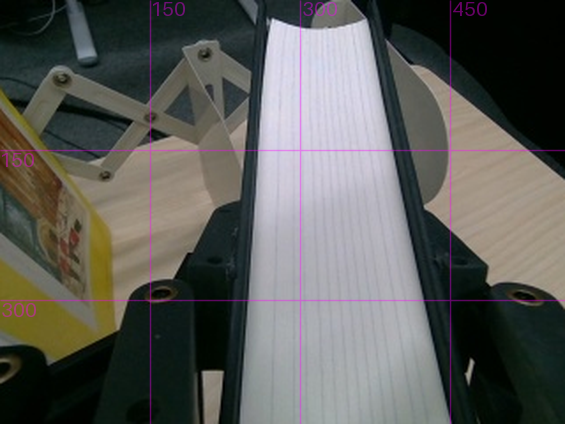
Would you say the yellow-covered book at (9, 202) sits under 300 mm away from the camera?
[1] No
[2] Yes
[2]
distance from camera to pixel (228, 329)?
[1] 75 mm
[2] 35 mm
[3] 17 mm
[1]
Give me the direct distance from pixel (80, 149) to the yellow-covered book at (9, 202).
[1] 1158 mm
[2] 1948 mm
[1]
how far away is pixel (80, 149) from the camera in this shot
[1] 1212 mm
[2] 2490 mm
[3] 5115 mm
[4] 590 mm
[1]
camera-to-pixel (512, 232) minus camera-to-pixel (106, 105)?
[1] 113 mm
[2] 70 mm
[1]
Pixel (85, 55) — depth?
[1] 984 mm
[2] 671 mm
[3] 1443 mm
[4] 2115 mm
[3]
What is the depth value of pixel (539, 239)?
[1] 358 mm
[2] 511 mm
[1]
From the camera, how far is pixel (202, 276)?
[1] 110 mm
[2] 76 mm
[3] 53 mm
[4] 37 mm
[2]
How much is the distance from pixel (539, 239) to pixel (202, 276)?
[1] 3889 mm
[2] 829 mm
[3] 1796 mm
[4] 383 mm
[4]
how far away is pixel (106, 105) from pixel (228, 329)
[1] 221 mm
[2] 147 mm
[1]
